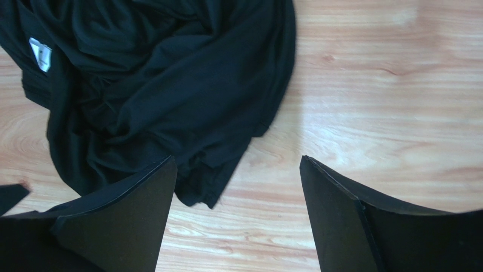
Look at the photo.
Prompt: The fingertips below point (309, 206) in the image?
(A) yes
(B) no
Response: (B) no

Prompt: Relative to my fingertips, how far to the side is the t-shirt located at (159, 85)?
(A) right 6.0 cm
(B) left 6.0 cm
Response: (B) left 6.0 cm

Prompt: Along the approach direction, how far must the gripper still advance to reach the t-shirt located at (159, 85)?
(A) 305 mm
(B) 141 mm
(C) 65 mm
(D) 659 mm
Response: (C) 65 mm

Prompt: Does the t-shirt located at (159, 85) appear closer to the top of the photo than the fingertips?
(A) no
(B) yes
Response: (B) yes

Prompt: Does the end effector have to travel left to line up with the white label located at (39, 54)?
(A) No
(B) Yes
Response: (B) Yes

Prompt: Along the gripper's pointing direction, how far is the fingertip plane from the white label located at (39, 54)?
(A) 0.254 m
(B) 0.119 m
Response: (B) 0.119 m

